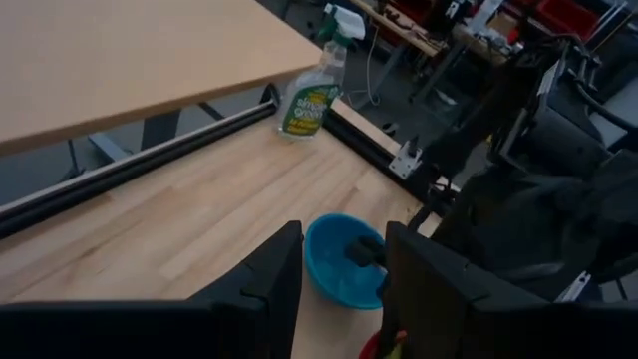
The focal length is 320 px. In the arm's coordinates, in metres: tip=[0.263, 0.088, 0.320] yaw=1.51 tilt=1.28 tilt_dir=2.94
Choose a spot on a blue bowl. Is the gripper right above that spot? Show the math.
Blue bowl: pixel (349, 283)
Going straight down, the gripper lands: below the image
Offset right in the image: about 0.181 m
Offset up in the image: about 0.222 m
Image right, in the arm's axes = (cos(yaw), sin(yaw)) = (cos(1.51), sin(1.51)) = (0.061, 0.998)
Image up, in the arm's axes = (-sin(yaw), cos(yaw)) = (-0.998, 0.061)
Move = offset right * image right + offset up * image up = 0.181 * (0.061, 0.998) + 0.222 * (-0.998, 0.061) = (-0.211, 0.194) m
Goal = tip + move = (0.263, 0.088) + (-0.211, 0.194) = (0.052, 0.282) m
Length of the move = sqrt((-0.211)^2 + 0.194^2) = 0.287 m
Lined up (within 0.02 m)? 0.287 >= 0.02, so no
